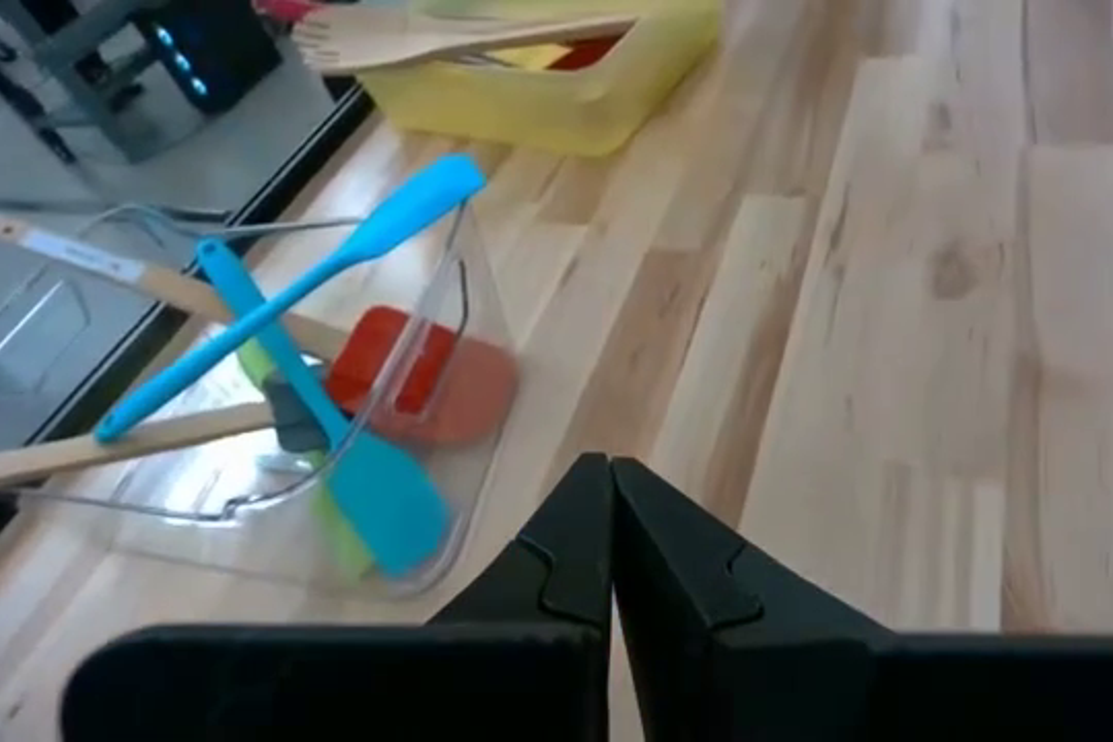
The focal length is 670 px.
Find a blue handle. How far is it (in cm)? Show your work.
Location: (442, 186)
Edge pixels: (101, 420), (473, 164)
Size in pixels = sqrt((473 - 101)^2 + (420 - 164)^2) = 452 px
Real size ≈ 19.1 cm
Depth = focal length * real size / size in pixels = 670 * 19.1 / 452 = 28.3 cm
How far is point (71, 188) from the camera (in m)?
3.181
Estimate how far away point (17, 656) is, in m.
0.332
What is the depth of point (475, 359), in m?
0.345
